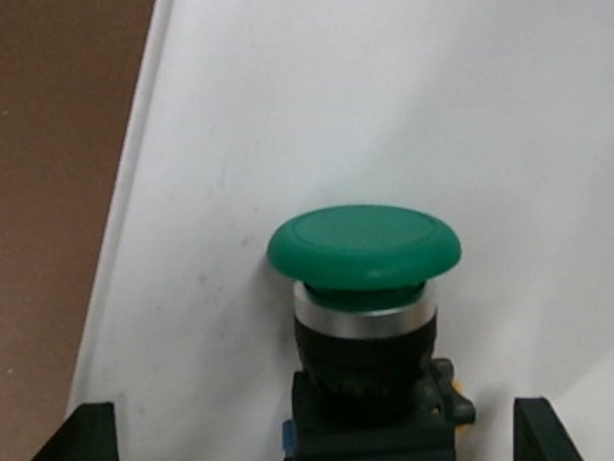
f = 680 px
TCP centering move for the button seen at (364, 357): Right 1.2 centimetres / up 2.8 centimetres.
